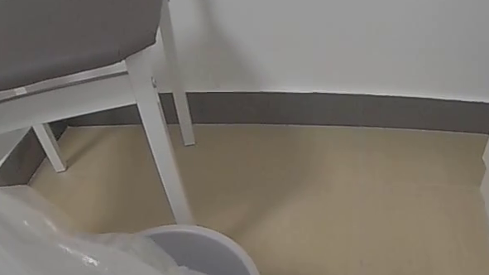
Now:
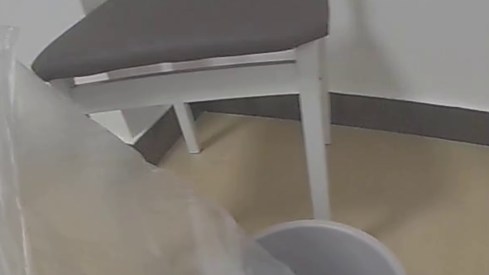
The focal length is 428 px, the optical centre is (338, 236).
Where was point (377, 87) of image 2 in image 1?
[234, 82]
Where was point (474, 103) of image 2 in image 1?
[330, 87]
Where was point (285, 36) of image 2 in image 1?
[110, 51]
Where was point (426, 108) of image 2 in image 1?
[284, 98]
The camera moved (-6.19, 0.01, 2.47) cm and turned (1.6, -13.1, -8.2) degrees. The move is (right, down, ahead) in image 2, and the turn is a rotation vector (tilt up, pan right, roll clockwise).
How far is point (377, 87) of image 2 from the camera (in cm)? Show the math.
Match in image 1: (234, 82)
Lens distortion: too large to triangulate
Depth: about 98.1 cm
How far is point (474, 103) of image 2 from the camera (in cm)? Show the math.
Match in image 1: (330, 87)
Lens distortion: too large to triangulate
Depth: about 93.9 cm
